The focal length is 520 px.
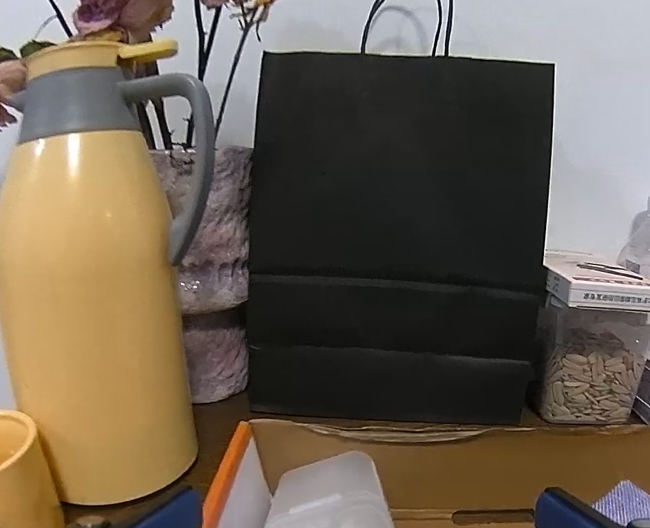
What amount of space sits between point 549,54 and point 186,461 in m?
0.521

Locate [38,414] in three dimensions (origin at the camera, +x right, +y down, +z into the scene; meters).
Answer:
(-0.192, 0.088, 0.290)

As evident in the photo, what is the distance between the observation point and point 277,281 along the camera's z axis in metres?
0.441

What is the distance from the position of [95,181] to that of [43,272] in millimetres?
63

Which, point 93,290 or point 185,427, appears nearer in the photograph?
point 93,290

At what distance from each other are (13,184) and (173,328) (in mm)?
152

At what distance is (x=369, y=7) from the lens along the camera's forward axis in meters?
0.493

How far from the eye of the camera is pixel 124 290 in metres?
0.304

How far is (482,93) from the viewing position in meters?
0.393

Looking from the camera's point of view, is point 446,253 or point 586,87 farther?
point 586,87

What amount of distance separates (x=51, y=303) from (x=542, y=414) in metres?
0.419

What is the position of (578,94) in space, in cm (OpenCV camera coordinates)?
(26.2, -19.5, 48.2)

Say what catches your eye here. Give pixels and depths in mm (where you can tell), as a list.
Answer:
- black paper bag (397, 239): 424 mm
- seed jar (590, 373): 409 mm
- yellow thermos jug (91, 328): 293 mm
- clear plastic tub (332, 521)

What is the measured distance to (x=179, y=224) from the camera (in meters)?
0.314

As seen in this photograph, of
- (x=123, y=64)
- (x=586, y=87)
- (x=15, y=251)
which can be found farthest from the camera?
(x=586, y=87)

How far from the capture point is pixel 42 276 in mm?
279

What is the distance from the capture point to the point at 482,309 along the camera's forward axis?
418mm

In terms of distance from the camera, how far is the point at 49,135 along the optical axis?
28.8cm
